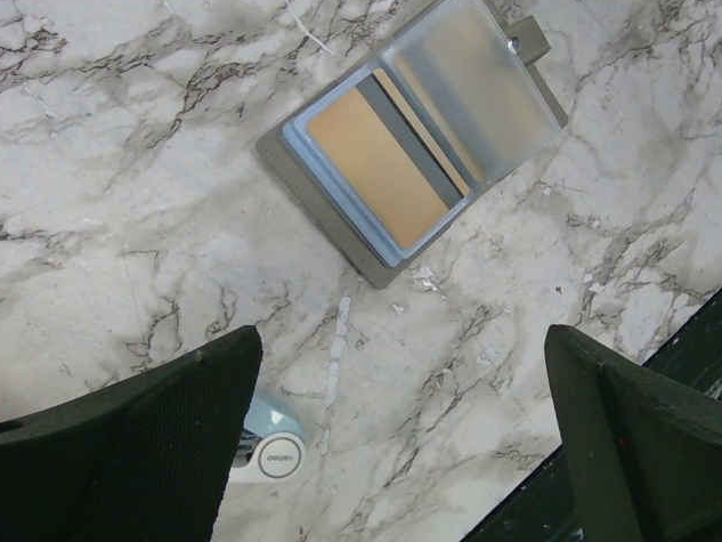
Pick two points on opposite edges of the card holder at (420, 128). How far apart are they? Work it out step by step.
Real size: about 16.4 cm
Opposite edges: (314, 219), (541, 32)
Size in pixels = sqrt((541 - 314)^2 + (219 - 32)^2) = 294 px
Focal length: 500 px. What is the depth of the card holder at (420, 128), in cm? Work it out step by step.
Depth = focal length * real size / size in pixels = 500 * 16.4 / 294 = 27.9 cm
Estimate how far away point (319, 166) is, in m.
0.26
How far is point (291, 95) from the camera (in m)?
0.26
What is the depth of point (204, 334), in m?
0.25
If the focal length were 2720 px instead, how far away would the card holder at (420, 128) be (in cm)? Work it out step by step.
Depth = focal length * real size / size in pixels = 2720 * 16.4 / 294 = 151.7 cm
